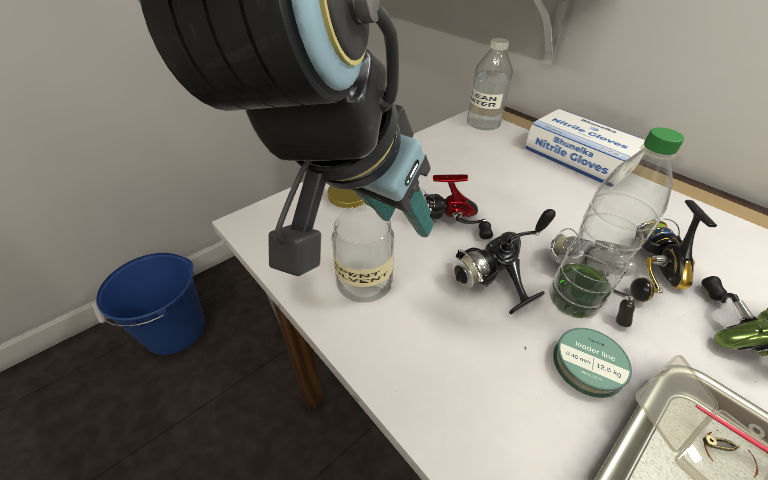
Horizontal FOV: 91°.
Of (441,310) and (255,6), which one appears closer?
(255,6)

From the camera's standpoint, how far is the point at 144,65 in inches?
43.45

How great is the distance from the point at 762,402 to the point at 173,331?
1.397 m

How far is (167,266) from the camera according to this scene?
4.417ft

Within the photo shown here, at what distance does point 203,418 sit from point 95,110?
3.157ft

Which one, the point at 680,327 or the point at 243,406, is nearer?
the point at 680,327

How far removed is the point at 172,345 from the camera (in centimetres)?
128.7

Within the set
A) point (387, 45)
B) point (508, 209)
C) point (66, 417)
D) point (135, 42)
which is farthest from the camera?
point (66, 417)

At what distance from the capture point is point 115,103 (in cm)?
110.5

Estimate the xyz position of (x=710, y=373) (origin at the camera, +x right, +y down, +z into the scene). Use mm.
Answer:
(422, 172, 489)

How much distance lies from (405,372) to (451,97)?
3.273ft

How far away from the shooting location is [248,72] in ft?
0.458

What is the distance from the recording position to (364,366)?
490 millimetres

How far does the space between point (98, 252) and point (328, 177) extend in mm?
1428

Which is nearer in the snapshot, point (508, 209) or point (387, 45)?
point (387, 45)

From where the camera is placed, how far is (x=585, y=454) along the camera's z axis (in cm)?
41.7

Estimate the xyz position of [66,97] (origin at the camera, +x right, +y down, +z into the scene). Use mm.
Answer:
(-859, -386, 1024)

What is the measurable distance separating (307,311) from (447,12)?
98.9cm

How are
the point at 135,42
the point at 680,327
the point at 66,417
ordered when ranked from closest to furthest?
1. the point at 680,327
2. the point at 135,42
3. the point at 66,417

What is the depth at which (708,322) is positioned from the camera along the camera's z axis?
546 millimetres

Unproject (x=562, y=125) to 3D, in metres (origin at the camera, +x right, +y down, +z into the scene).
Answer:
(0.401, -0.257, 0.850)

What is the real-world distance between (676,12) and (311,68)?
2.999ft

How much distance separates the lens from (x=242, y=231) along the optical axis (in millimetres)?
677
